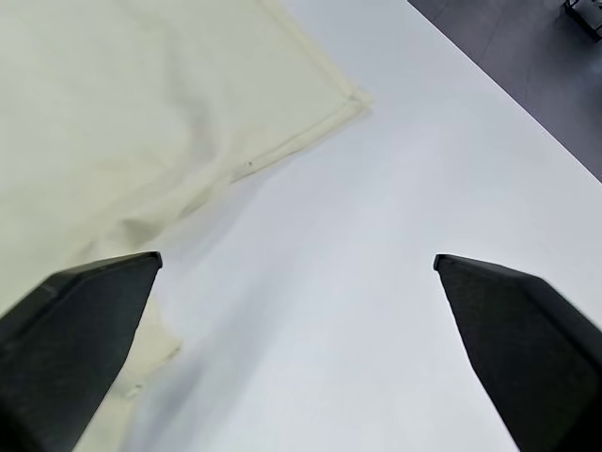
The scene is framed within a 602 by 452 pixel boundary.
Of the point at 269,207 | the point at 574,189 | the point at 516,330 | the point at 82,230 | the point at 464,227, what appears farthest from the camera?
the point at 574,189

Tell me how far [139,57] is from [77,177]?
3.73 inches

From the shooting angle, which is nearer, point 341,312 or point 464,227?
point 341,312

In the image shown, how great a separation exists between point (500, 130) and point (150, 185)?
379 millimetres

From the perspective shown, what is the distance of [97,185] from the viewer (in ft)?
0.484

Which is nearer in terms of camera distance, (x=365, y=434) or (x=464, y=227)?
(x=365, y=434)

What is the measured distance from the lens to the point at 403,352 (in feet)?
0.579

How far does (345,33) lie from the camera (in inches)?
11.23

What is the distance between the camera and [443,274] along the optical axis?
96 mm

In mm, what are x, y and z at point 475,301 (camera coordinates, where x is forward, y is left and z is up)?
(79, -48, -16)

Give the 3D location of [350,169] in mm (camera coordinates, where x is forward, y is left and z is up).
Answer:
(220, -38, 56)

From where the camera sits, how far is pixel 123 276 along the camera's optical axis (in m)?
0.079

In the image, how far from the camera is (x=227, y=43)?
0.713ft

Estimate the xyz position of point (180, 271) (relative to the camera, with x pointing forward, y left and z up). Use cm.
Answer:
(14.6, 6.1, -1.5)

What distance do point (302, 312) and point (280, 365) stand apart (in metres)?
0.031

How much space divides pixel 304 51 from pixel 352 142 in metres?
0.096

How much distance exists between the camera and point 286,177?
0.194 m

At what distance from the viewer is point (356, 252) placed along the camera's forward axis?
0.193 meters

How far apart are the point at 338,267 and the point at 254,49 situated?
0.185 metres

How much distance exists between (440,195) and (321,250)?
5.33 inches

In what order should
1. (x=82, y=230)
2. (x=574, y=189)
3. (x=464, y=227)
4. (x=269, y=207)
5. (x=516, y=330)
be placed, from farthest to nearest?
(x=574, y=189) → (x=464, y=227) → (x=269, y=207) → (x=82, y=230) → (x=516, y=330)

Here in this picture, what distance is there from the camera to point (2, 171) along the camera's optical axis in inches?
5.20
